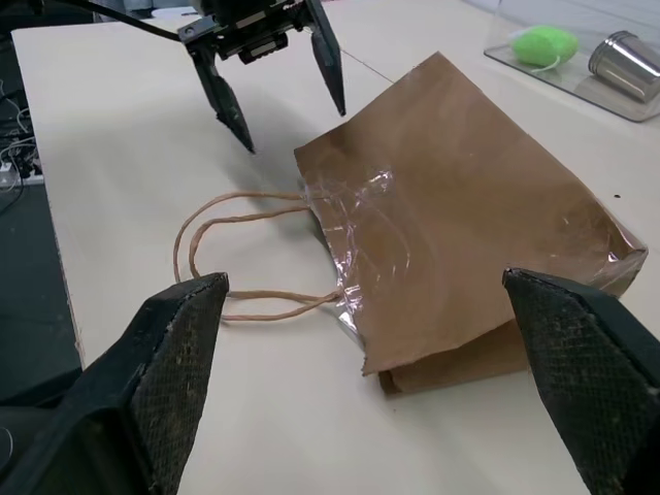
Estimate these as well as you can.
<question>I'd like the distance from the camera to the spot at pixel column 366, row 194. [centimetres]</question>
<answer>The distance from the camera to the spot at pixel column 366, row 194 is 26.3 centimetres.</answer>
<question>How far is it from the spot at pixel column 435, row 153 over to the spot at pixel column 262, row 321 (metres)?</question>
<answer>Measured in 3D, the distance from the spot at pixel column 435, row 153 to the spot at pixel column 262, row 321 is 0.144 metres.</answer>
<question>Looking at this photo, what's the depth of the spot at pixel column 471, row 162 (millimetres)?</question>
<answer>The spot at pixel column 471, row 162 appears at a camera distance of 231 millimetres.</answer>
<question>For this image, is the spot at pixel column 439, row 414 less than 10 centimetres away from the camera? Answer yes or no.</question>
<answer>no</answer>
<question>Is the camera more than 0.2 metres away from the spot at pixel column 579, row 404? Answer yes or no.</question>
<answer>no</answer>
